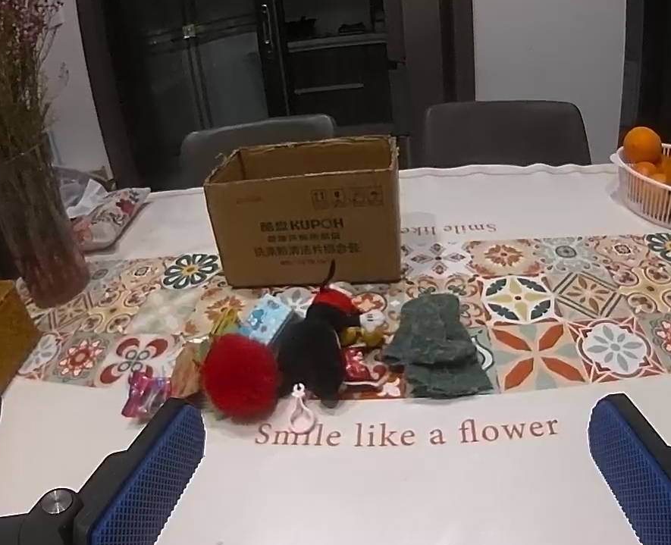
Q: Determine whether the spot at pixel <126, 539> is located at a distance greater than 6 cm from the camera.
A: yes
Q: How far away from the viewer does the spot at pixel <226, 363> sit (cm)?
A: 41.7 cm
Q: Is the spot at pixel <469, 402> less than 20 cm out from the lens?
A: no
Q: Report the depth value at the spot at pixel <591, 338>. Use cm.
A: 44.8 cm
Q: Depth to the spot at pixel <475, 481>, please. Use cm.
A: 33.9 cm
